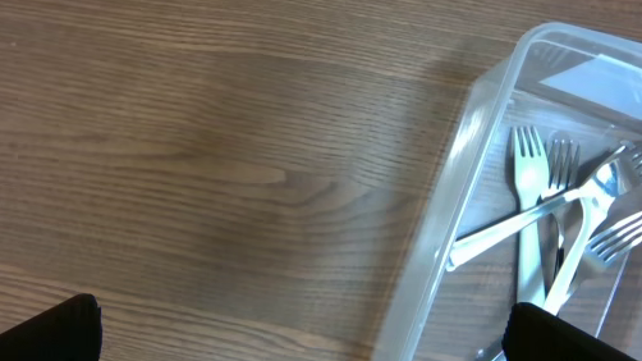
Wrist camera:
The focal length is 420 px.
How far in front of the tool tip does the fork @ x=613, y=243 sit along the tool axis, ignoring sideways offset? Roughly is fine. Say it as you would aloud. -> One hundred ninety-eight millimetres.
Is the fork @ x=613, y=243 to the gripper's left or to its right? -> Right.
